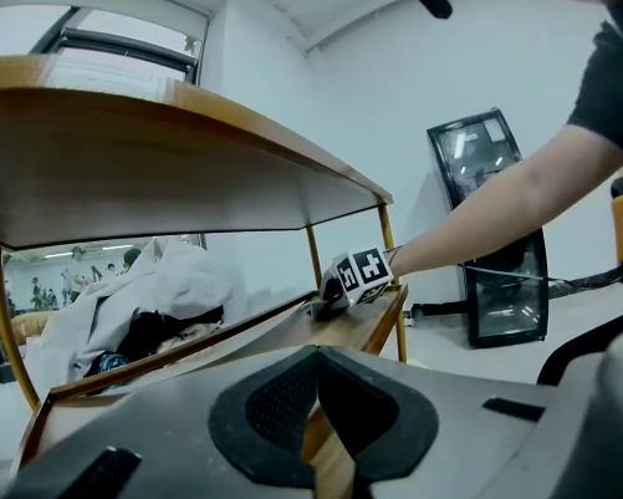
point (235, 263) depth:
22.2 inches
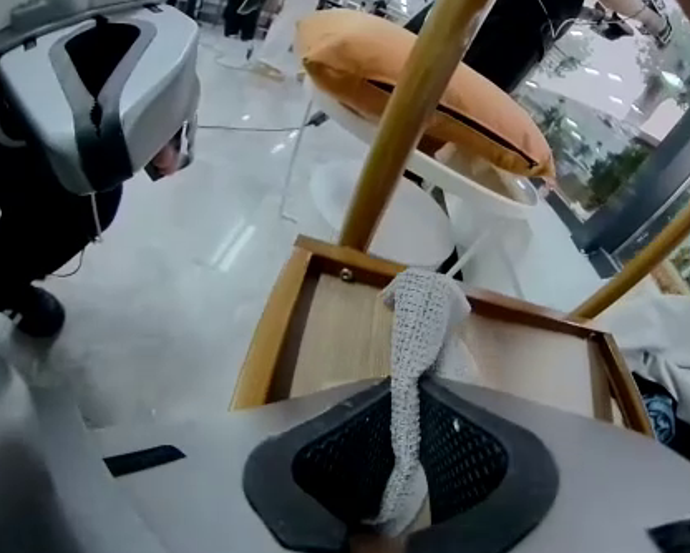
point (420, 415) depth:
3.6 inches
